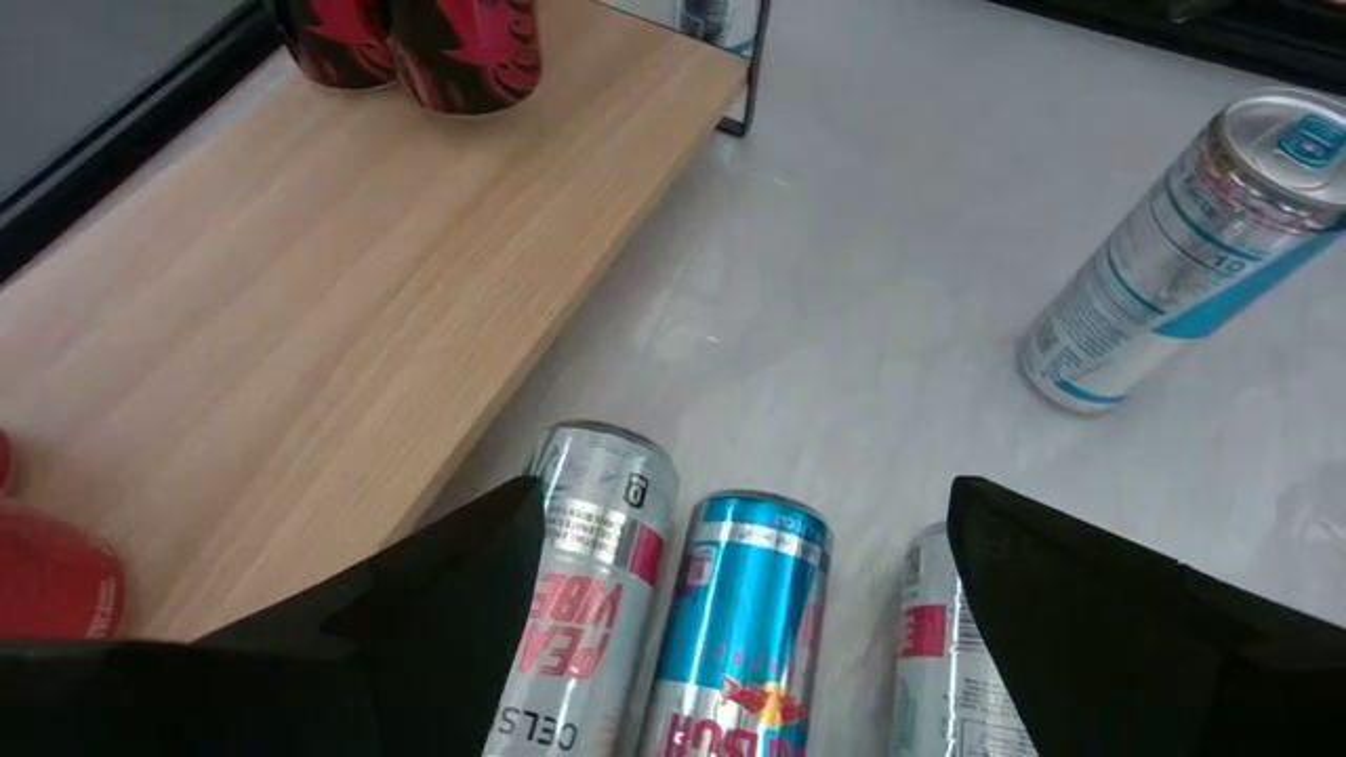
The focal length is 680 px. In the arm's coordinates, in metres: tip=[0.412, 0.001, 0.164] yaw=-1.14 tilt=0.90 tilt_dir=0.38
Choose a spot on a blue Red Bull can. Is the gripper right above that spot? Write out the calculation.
Blue Red Bull can: pixel (741, 633)
Where the gripper would land: (689, 648)
Error right in the picture ≈ 0.015 m
Error up in the picture ≈ 0.003 m
Picture right, in the arm's axes = (cos(yaw), sin(yaw)) = (cos(-1.14), sin(-1.14)) = (0.418, -0.909)
Picture up, in the arm's axes = (-sin(yaw), cos(yaw)) = (0.909, 0.418)
Move = error right · picture right + error up · picture up = 0.015 · (0.418, -0.909) + 0.003 · (0.909, 0.418) = (0.009, -0.012) m
Goal = tip + move = (0.412, 0.001) + (0.009, -0.012) = (0.421, -0.011) m
Distance to move = √(0.009² + (-0.012)²) = 0.015 m
Lined up (within 0.02 m)? 0.015 < 0.02, so yes
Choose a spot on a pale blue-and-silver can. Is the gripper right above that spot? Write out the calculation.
Pale blue-and-silver can: pixel (1178, 253)
Where the gripper would land: (689, 648)
Error right in the picture ≈ 0.165 m
Error up in the picture ≈ 0.120 m
Picture right, in the arm's axes = (cos(yaw), sin(yaw)) = (cos(-1.14), sin(-1.14)) = (0.418, -0.909)
Picture up, in the arm's axes = (-sin(yaw), cos(yaw)) = (0.909, 0.418)
Move = error right · picture right + error up · picture up = 0.165 · (0.418, -0.909) + 0.120 · (0.909, 0.418) = (0.178, -0.100) m
Goal = tip + move = (0.412, 0.001) + (0.178, -0.100) = (0.590, -0.099) m
Distance to move = √(0.178² + (-0.100)²) = 0.204 m
Lined up (within 0.02 m)? 0.204 ≥ 0.02, so no
